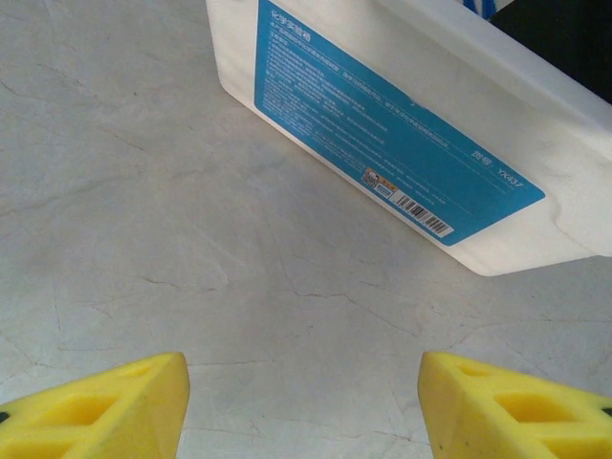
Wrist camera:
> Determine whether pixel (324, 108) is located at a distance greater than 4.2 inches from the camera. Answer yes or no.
Yes.
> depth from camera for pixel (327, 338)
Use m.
0.258 meters.
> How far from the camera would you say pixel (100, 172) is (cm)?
27.0 centimeters.
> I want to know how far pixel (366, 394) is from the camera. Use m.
0.250 meters.
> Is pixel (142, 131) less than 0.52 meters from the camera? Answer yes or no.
Yes.
